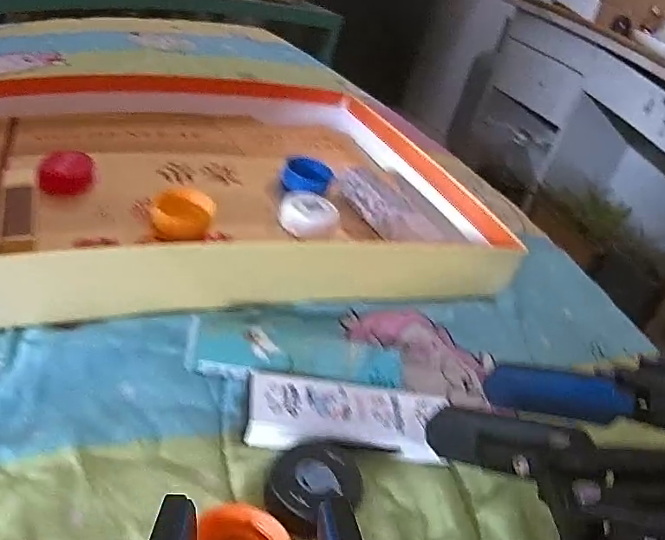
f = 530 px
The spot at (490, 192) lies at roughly 444 millimetres from the camera.
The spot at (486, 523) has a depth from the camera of 168 millimetres.
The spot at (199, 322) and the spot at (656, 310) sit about 1303 millimetres from each other.
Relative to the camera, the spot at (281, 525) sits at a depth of 137 millimetres.
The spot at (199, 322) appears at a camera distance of 193 millimetres.
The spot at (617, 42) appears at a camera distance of 1135 millimetres.
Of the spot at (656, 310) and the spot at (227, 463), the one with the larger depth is the spot at (656, 310).
